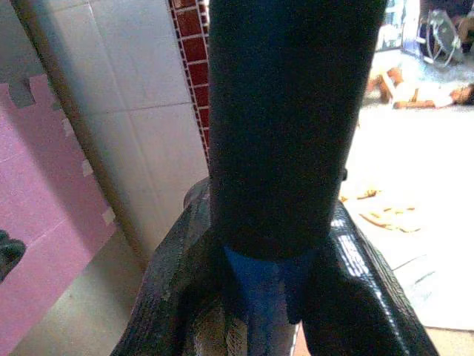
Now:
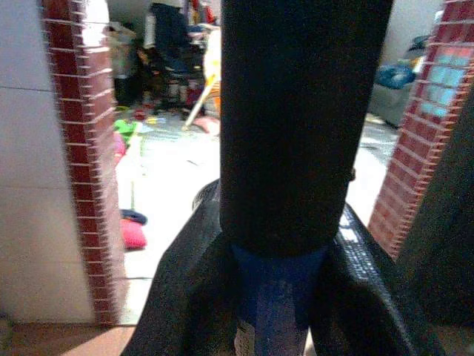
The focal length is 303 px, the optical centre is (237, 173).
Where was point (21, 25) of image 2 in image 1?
[163, 49]
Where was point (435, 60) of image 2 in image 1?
out of view
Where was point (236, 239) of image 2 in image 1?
on the gripper
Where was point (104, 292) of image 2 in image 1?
hidden
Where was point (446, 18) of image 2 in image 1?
out of view
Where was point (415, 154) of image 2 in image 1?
out of view
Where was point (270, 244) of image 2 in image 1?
on the gripper
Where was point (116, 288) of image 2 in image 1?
hidden
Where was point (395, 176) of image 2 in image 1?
out of view
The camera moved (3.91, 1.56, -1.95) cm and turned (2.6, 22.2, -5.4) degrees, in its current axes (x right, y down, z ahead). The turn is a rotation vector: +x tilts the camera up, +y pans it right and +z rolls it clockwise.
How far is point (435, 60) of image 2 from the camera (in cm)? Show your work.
Match in image 1: out of view, so can't triangulate
Estimated depth ≈ 80.8 cm
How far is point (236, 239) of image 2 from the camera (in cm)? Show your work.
Match in image 1: it moves with the camera, so can't triangulate
Estimated depth ≈ 6.2 cm
